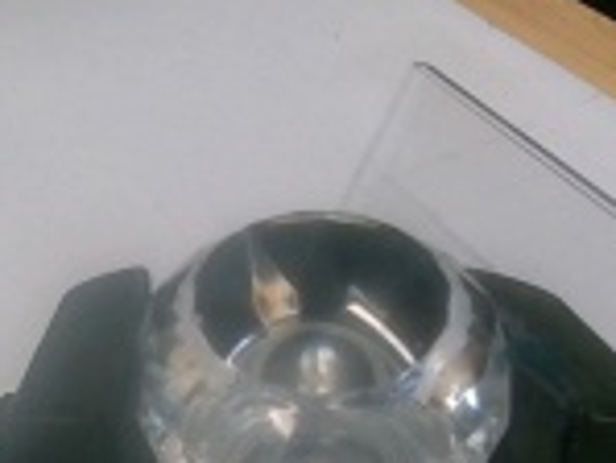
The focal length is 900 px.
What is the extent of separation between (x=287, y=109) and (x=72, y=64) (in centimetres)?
11.0

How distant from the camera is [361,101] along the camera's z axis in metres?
0.441

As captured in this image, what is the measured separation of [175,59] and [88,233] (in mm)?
135

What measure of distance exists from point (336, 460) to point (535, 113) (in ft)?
1.298

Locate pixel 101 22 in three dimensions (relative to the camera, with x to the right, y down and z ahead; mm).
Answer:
(-109, -109, 476)

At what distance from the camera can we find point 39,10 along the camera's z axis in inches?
18.91

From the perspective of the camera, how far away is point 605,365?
0.085m

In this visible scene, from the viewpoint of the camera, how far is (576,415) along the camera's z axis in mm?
77

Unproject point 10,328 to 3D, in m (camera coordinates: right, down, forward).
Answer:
(-0.106, 0.035, 0.311)

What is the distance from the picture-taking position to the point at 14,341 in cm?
30.6

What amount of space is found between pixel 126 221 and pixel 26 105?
9.6 centimetres

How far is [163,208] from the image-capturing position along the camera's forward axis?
368mm

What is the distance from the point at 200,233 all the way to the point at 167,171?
0.043 meters

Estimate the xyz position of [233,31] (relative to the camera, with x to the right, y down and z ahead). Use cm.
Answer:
(-4.0, -10.4, 48.2)

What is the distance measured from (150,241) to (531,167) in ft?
0.506

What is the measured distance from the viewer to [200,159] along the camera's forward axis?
39.6 centimetres

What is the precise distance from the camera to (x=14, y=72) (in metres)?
0.435

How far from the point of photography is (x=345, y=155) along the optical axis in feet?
1.338
